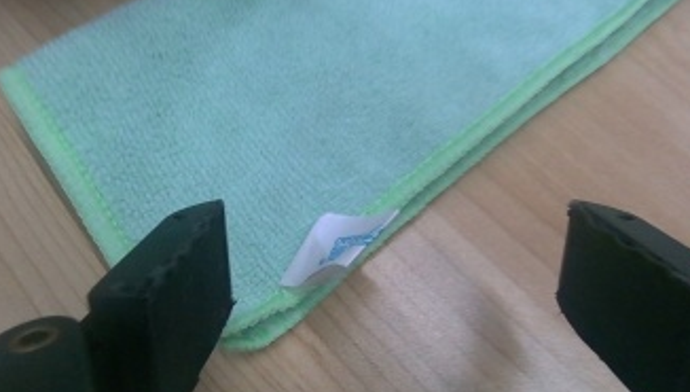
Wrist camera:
Q: Who's closer to the camera, the small white label at (335, 246) or the cloth at (331, 83)? Use a full sentence.
A: Of the small white label at (335, 246) and the cloth at (331, 83), the shallower in depth is the small white label.
Q: Who's closer to the camera, point (638, 113) or point (614, 342)? Use a full sentence.
A: Of point (638, 113) and point (614, 342), the shallower in depth is point (614, 342).
Q: Who's closer to the camera, point (379, 81) or point (231, 318)? Use a full sentence.
A: Of point (379, 81) and point (231, 318), the shallower in depth is point (231, 318).
Q: Who's closer to the camera, point (551, 32) or point (458, 198)? Use a full sentence.
A: Of point (551, 32) and point (458, 198), the shallower in depth is point (458, 198).
